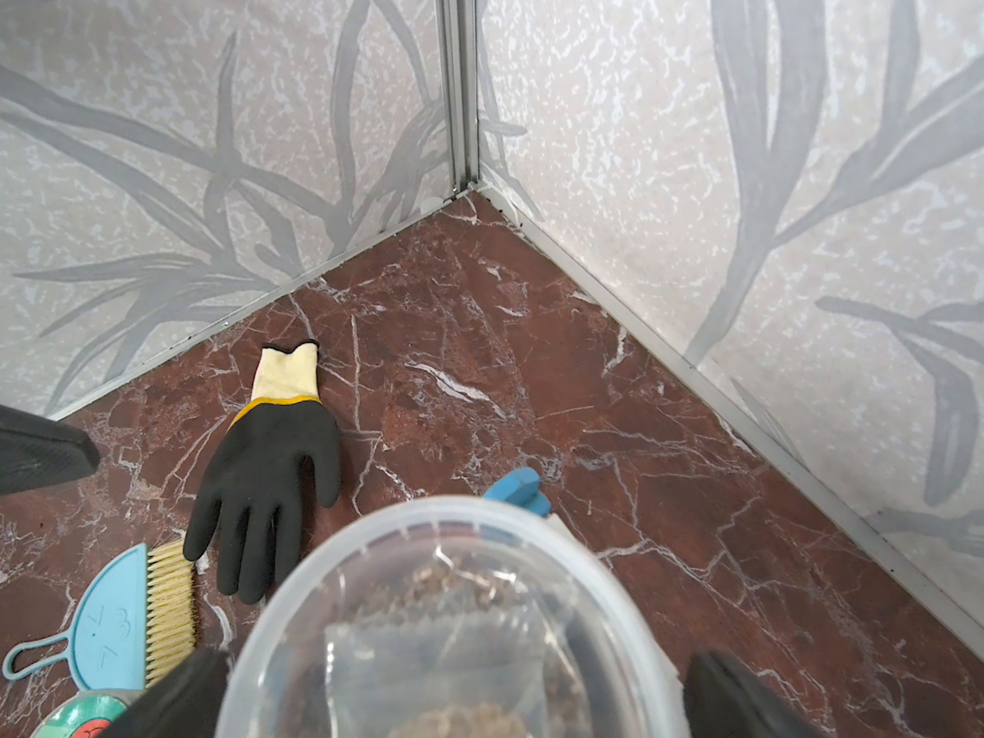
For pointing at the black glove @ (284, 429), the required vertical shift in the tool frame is down.
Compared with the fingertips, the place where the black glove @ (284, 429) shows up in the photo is higher.
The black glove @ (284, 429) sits 46.5 centimeters from the camera.
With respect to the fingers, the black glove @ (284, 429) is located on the left.
